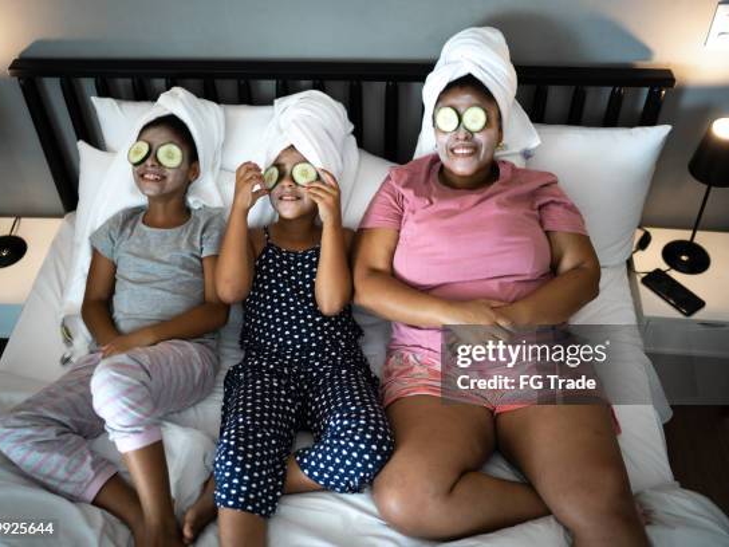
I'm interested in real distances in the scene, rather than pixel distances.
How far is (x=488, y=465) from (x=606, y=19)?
4.15 feet

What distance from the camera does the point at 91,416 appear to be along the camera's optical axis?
58.2 inches

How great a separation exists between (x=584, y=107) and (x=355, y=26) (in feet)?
2.46

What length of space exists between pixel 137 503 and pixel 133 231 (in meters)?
0.73

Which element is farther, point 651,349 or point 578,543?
point 651,349

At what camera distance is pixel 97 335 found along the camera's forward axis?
1618mm

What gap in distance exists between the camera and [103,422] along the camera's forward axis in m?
1.50

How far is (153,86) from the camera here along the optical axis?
199 centimetres

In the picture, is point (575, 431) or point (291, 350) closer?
point (575, 431)

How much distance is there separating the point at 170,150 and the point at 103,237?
0.32 m

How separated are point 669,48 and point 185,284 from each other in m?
1.52

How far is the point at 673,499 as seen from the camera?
1311 millimetres

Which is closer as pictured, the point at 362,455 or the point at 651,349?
the point at 362,455

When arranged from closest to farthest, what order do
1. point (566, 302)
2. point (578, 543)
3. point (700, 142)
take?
point (578, 543) < point (566, 302) < point (700, 142)

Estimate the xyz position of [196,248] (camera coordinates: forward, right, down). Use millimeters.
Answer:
(1680, -451, -67)

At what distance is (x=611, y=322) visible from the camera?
174 cm

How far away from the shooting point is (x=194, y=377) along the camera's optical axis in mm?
1510

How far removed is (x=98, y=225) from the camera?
1.79 meters

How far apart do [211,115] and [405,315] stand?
807 millimetres

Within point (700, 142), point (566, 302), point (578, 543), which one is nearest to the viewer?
point (578, 543)

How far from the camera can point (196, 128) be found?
1715 mm

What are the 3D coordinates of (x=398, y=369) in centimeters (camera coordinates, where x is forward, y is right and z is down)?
(153, 8, 23)

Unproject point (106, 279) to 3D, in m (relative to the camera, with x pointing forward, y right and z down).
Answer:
(1.71, -0.70, 0.02)
